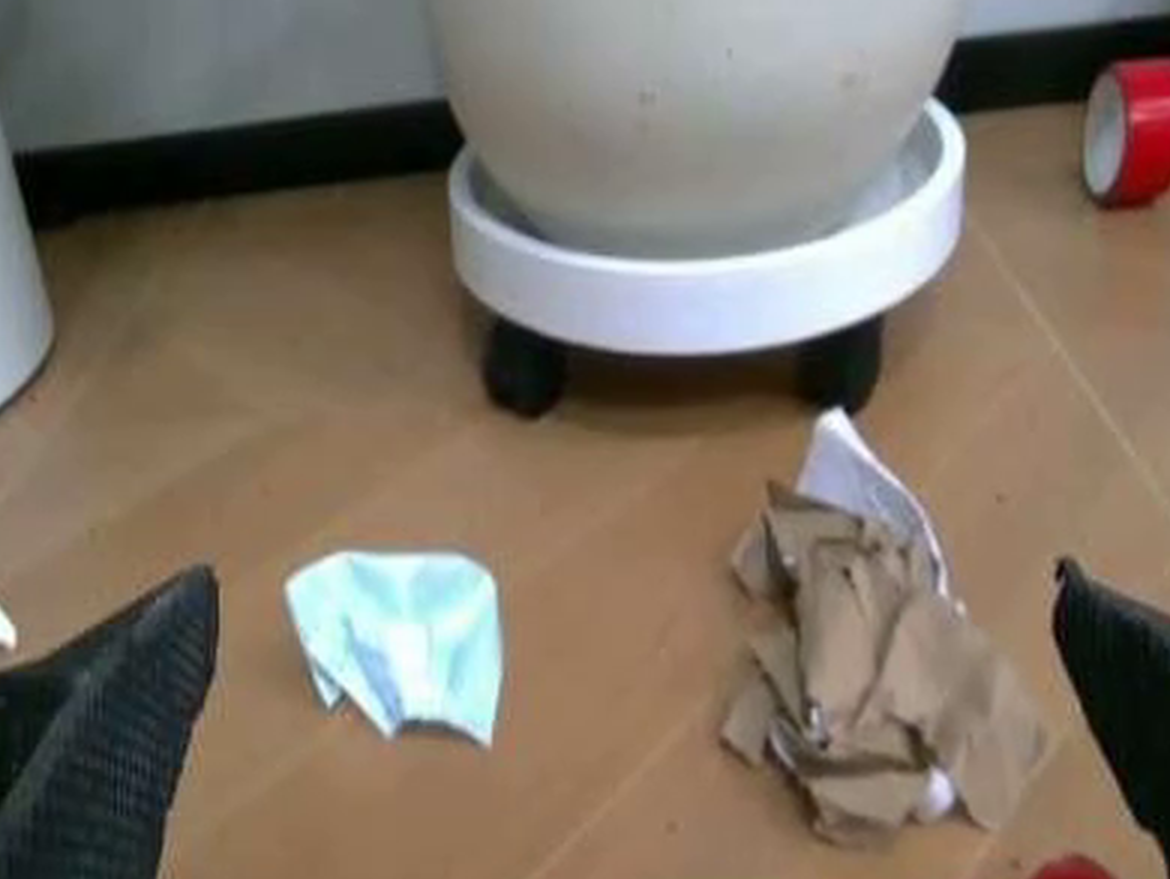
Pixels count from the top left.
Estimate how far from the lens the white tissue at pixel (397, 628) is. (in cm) In this image, the depth of the white tissue at pixel (397, 628) is roughly 53.9 centimeters.
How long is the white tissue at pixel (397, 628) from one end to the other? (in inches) The longest side of the white tissue at pixel (397, 628) is approximately 4.3 inches.
